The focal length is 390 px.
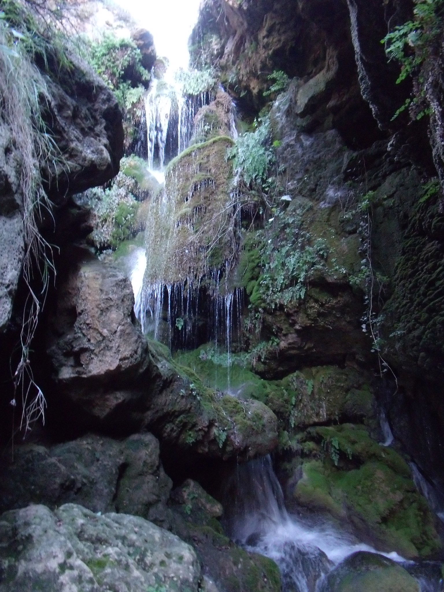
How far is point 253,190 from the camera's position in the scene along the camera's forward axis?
905 centimetres

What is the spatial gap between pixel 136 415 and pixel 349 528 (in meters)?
3.74

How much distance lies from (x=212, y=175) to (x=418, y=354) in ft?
21.0

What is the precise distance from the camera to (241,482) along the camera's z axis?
21.2ft

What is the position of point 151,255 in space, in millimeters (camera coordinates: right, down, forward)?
(-1677, -966, 9133)

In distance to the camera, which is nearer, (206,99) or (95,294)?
(95,294)

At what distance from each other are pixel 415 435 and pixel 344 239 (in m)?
3.54

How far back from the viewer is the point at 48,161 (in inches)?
160

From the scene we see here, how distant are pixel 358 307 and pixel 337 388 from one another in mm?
1759

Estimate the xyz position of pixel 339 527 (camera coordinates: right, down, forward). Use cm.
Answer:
(178, 350, 586)

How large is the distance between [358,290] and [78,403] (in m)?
4.59

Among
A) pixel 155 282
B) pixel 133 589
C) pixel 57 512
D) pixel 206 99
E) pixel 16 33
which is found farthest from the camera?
pixel 206 99

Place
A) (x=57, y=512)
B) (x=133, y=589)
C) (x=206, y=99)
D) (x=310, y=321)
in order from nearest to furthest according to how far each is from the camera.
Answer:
(x=133, y=589) → (x=57, y=512) → (x=310, y=321) → (x=206, y=99)

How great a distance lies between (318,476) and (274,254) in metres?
4.19

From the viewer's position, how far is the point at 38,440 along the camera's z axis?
13.9 ft

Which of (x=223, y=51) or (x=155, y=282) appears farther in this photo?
(x=223, y=51)

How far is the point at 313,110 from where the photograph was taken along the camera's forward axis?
26.2 feet

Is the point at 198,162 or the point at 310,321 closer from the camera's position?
the point at 310,321

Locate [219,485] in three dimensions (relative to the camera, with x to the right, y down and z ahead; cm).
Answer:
(-3, 303, 616)

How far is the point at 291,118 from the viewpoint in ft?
28.9

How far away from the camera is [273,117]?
9461 millimetres

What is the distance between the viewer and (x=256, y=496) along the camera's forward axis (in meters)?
6.44

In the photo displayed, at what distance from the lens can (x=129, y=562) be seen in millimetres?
2850
